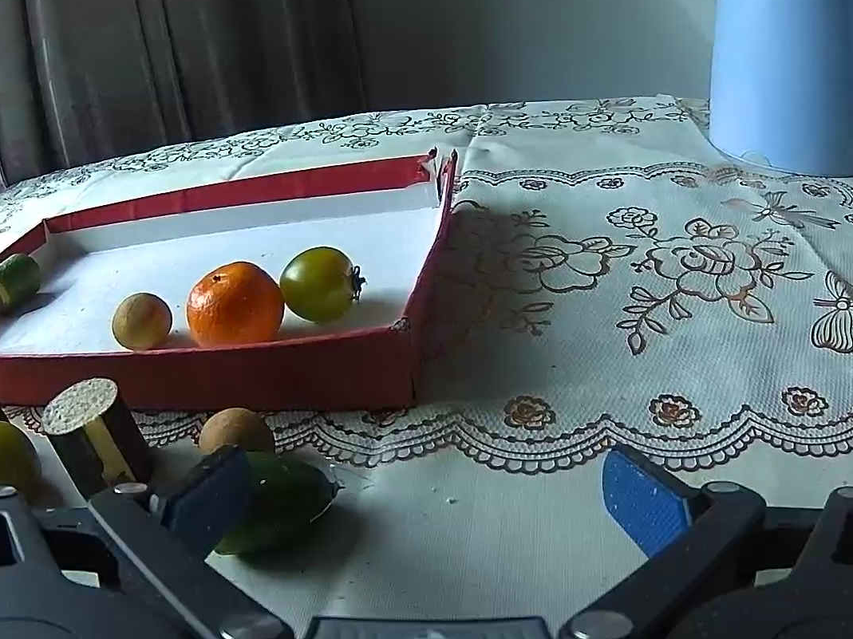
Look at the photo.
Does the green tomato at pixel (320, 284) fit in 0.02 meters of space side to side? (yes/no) no
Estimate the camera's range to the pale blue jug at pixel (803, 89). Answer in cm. 35.1 centimeters
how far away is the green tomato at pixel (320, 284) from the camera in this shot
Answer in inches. 10.2 inches
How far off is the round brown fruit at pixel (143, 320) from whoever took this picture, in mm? 260 millimeters
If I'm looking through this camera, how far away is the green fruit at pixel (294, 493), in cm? 16.2 centimeters
